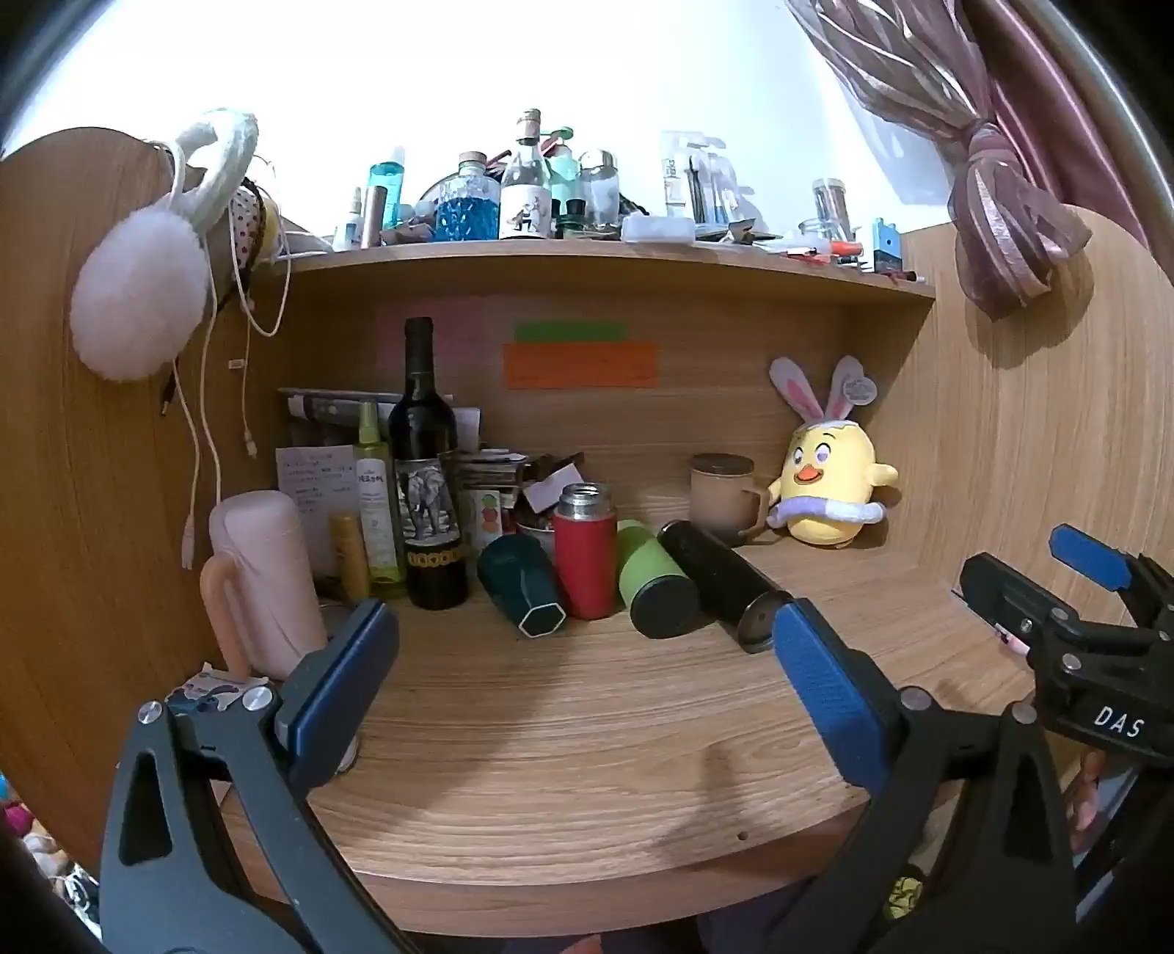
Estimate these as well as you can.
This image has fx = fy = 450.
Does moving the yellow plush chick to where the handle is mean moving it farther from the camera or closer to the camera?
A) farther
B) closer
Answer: B)
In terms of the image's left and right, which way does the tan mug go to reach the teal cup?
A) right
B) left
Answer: B)
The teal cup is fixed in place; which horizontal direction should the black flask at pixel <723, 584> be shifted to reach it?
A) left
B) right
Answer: A)
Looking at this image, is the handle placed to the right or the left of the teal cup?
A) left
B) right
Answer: A)
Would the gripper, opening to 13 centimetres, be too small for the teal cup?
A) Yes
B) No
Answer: B)
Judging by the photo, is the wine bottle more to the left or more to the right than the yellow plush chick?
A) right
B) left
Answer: B)
